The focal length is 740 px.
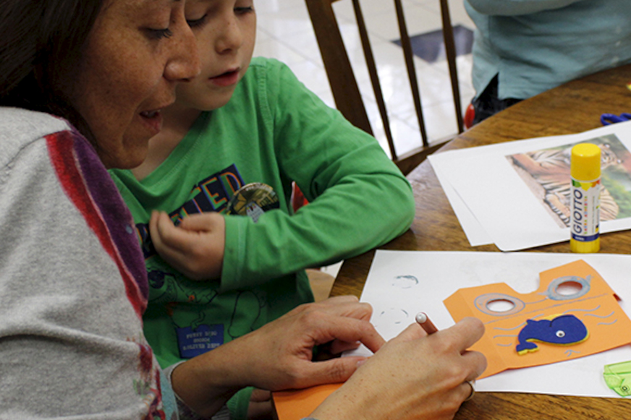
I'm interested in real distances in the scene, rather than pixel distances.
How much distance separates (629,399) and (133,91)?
554 millimetres

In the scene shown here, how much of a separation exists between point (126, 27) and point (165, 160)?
0.41 metres

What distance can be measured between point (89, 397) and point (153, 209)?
514 millimetres

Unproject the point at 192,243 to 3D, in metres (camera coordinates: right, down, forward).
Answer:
(-0.15, 0.04, 0.94)

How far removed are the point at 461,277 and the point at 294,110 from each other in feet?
1.15

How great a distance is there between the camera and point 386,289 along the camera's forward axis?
923mm

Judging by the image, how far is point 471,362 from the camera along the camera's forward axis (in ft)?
2.44

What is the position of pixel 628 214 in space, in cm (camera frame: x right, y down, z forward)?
(44, 1, 102)

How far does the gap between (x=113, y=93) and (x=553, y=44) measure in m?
1.15

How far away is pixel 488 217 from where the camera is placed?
105 cm

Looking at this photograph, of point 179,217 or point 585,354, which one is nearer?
point 585,354

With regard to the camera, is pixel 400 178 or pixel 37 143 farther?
pixel 400 178

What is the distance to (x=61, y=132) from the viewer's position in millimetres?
549

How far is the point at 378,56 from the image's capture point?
3856mm

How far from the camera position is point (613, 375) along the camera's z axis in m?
0.75

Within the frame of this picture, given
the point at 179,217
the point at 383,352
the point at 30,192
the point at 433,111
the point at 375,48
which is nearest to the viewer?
the point at 30,192

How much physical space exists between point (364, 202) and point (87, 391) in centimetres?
55

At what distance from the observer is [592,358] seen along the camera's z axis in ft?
2.53

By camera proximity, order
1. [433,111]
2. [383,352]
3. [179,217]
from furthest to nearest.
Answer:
[433,111]
[179,217]
[383,352]

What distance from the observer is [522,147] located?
1.22 metres

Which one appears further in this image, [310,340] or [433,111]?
[433,111]

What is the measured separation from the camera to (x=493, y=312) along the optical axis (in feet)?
2.80

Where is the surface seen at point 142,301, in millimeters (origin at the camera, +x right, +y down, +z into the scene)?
(-139, 74, 601)
